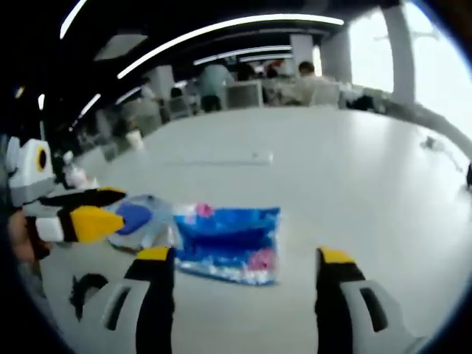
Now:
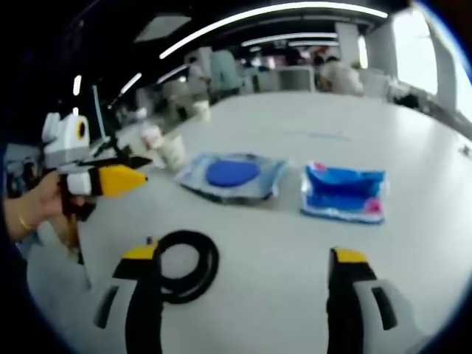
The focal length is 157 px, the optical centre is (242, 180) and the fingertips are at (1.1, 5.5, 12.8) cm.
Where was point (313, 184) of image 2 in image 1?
[184, 237]
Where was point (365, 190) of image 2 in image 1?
[255, 240]
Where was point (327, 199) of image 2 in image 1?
[209, 253]
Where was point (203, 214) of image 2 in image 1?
[106, 261]
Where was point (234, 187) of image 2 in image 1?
[127, 235]
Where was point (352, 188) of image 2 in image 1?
[238, 238]
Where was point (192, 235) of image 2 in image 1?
[99, 279]
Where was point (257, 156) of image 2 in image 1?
[155, 198]
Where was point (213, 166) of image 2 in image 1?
[119, 210]
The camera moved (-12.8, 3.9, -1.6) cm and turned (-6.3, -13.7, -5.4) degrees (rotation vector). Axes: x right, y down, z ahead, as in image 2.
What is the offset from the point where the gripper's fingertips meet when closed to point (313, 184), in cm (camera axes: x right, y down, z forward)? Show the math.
Same point in image 1: (184, 237)
Lens distortion: too large to triangulate
Depth ≈ 20.4 cm
Right of the camera ≈ 10.1 cm
Down from the camera ≈ 0.7 cm
From the fingertips = (right, down, depth) - fingertips = (10.1, 0.7, 20.4) - (1.1, 5.5, 12.8) = (9.0, -4.8, 7.6) cm
Would closing now pinch that exact spot? no
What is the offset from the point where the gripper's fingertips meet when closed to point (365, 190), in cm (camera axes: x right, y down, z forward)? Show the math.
Same point in image 1: (255, 240)
Lens distortion: too large to triangulate
Depth ≈ 17.1 cm
Right of the camera ≈ 17.4 cm
Down from the camera ≈ 1.5 cm
From the fingertips = (right, down, depth) - fingertips = (17.4, 1.5, 17.1) - (1.1, 5.5, 12.8) = (16.3, -4.0, 4.3) cm
Would closing now pinch that exact spot? no
